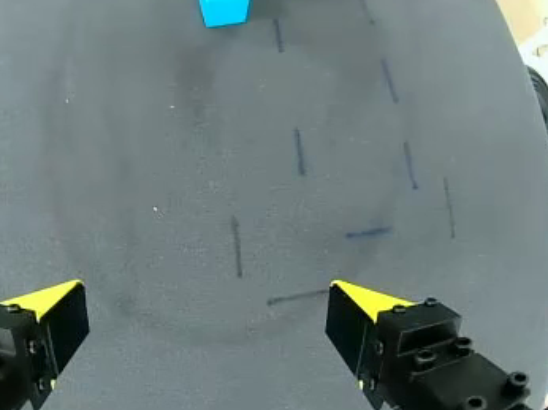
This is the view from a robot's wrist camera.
> Between the spot at [420, 86] and the spot at [241, 358], which is nearer the lens? Return JSON.
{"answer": "spot at [241, 358]"}
> Between the spot at [48, 385] and the spot at [133, 197], which is nearer the lens? Return JSON.
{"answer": "spot at [48, 385]"}
> Find the distance between the spot at [133, 197] and the spot at [420, 86]. Use m. Return JSON.
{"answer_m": 0.228}
